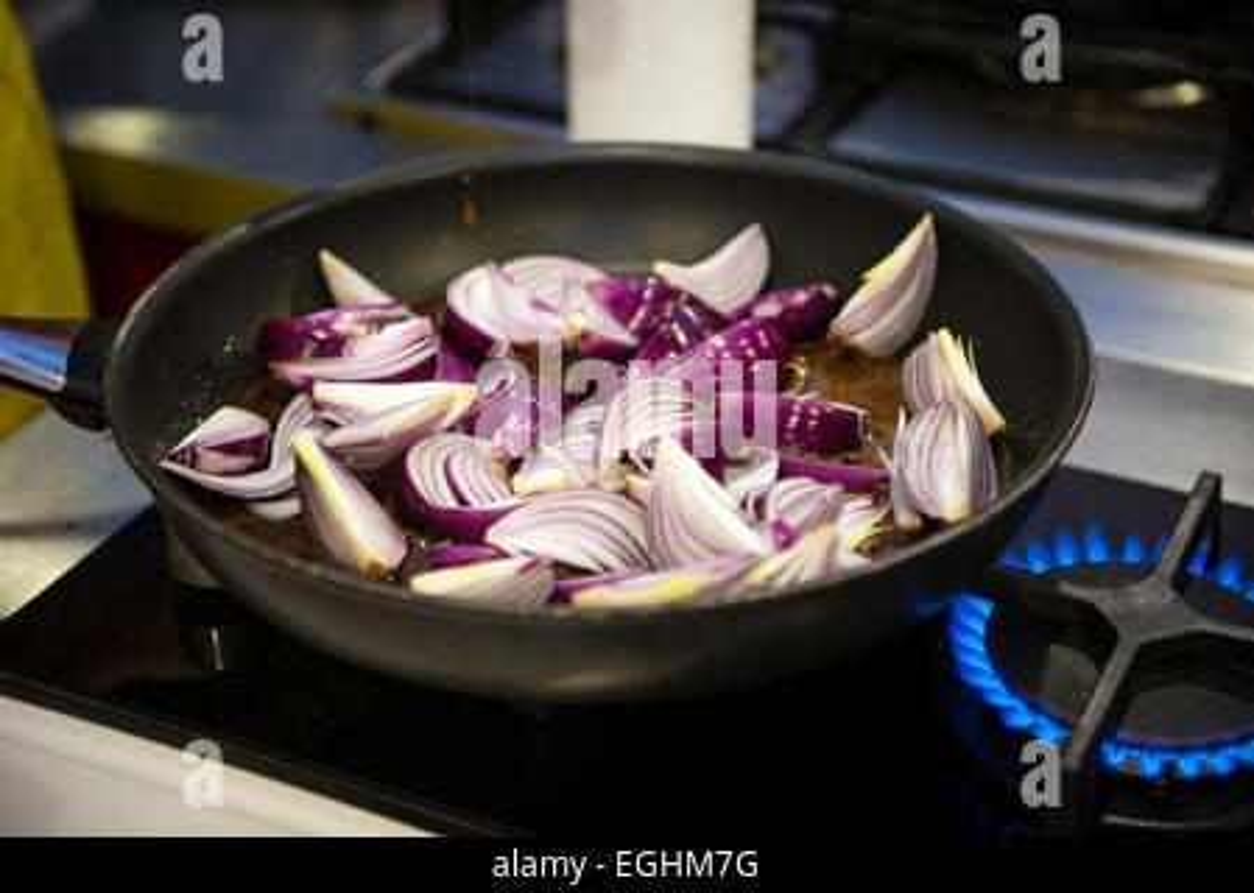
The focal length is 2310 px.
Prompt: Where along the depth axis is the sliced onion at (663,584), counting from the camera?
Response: 65 cm

